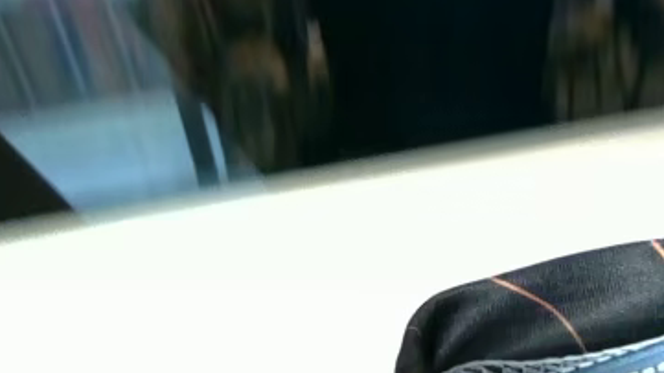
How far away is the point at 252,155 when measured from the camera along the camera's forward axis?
651 millimetres

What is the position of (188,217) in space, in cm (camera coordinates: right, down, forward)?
(-15.0, 3.4, 66.9)

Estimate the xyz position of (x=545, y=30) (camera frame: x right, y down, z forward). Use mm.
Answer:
(228, -168, 616)

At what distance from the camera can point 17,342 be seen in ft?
2.35

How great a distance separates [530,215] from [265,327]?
0.34m

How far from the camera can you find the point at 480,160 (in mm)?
660

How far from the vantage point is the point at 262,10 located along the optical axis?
1.930 feet

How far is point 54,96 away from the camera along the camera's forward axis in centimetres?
61.3

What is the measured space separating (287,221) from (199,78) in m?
0.18

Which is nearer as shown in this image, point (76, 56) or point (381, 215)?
point (76, 56)

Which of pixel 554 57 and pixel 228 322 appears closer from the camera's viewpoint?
pixel 554 57

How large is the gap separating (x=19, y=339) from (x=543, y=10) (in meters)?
0.68

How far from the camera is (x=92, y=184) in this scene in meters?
0.65

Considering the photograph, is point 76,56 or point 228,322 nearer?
point 76,56

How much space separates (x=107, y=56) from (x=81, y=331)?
0.32 m

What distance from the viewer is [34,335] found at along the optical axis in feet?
2.35

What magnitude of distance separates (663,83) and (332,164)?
396 mm

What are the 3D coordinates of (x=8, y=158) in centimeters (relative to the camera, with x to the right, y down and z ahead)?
(-31.4, -2.7, 63.7)

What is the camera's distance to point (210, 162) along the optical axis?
65.2cm

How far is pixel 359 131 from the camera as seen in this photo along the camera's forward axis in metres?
0.65

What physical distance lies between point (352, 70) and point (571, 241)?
343 mm
